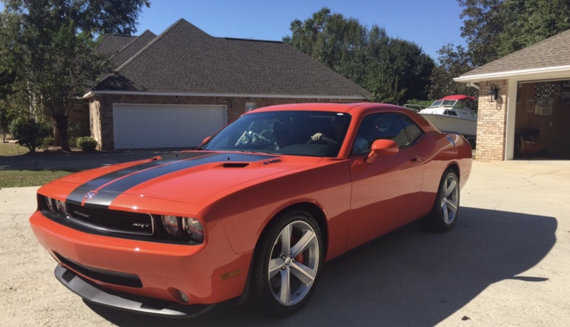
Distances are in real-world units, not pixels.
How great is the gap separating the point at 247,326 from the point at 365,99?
22914 millimetres

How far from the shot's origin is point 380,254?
467cm

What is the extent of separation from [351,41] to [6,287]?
2118 inches

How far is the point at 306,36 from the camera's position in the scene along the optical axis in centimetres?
6038

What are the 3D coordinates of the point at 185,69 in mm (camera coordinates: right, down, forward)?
(-4863, -4573, 21656)

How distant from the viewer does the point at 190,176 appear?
10.3 feet

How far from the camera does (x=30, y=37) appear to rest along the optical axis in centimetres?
1673

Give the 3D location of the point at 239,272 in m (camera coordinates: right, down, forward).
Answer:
(-0.28, 0.67, 2.76)

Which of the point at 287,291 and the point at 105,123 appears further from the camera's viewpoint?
the point at 105,123

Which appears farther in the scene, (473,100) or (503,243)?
(473,100)

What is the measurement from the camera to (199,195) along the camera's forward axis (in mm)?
2709

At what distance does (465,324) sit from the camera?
10.3 feet

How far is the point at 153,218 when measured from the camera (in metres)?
2.66

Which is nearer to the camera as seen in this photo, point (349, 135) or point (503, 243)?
point (349, 135)

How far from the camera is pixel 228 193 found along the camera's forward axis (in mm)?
2713

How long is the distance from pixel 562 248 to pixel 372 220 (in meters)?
2.50

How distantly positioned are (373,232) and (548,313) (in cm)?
145

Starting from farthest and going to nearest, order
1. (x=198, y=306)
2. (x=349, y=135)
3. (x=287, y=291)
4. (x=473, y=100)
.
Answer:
(x=473, y=100) > (x=349, y=135) > (x=287, y=291) > (x=198, y=306)

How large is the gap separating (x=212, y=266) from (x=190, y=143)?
19060 millimetres

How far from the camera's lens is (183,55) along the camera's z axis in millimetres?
22562

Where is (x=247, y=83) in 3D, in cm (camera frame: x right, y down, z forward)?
(-188, -401, 2230)

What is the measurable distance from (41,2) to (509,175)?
34.6 metres

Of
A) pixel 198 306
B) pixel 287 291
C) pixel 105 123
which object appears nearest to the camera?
pixel 198 306
